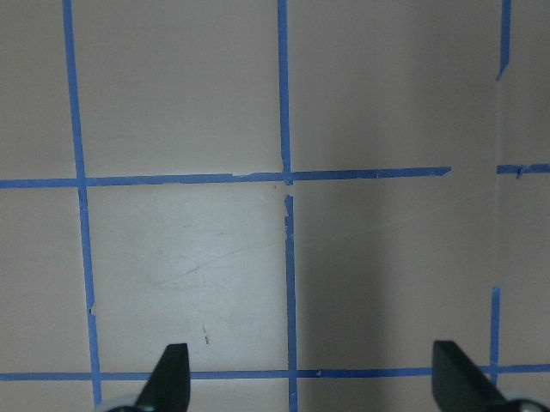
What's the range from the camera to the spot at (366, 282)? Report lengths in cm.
46.8
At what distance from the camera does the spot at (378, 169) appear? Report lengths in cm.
45.3
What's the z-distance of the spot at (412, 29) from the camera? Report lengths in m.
0.436
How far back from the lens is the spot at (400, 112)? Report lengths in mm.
446
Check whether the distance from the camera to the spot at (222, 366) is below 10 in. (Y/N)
N
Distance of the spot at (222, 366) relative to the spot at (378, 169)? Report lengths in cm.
30.1
